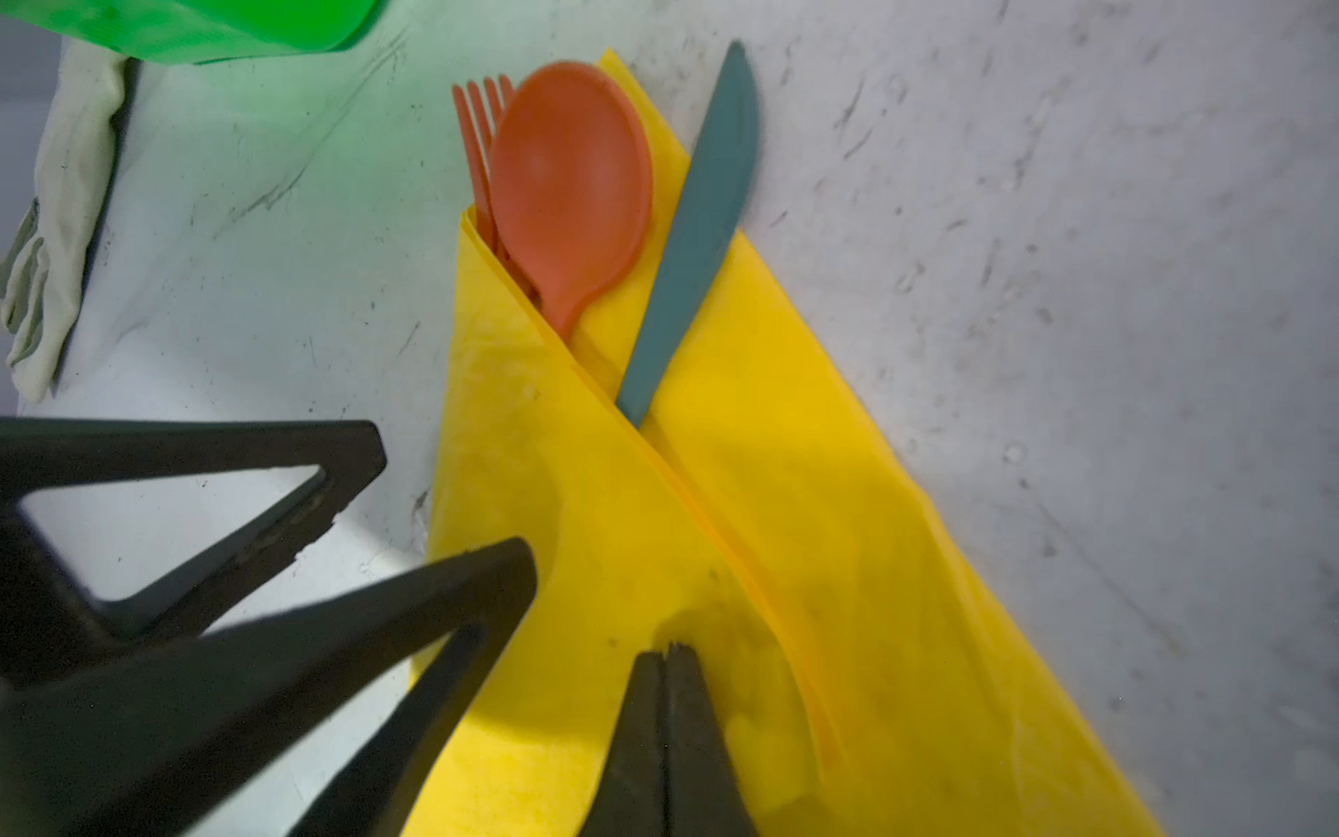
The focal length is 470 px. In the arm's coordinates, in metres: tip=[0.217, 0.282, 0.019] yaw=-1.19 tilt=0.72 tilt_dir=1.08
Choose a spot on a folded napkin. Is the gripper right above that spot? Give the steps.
Folded napkin: pixel (653, 508)
Spot straight below the gripper: (671, 662)
Gap right in the image ≈ -0.001 m
Gap up in the image ≈ 0.030 m
Image right, in the arm's axes = (cos(yaw), sin(yaw)) = (cos(-1.19), sin(-1.19)) = (0.372, -0.928)
Image up, in the arm's axes = (-sin(yaw), cos(yaw)) = (0.928, 0.372)
Move = gap right * image right + gap up * image up = -0.001 * (0.372, -0.928) + 0.030 * (0.928, 0.372) = (0.027, 0.012) m
Target = tip + move = (0.217, 0.282) + (0.027, 0.012) = (0.244, 0.294) m
Length of the move = sqrt(0.027^2 + 0.012^2) = 0.030 m
Lined up (within 0.02 m)? 0.030 >= 0.02, so no
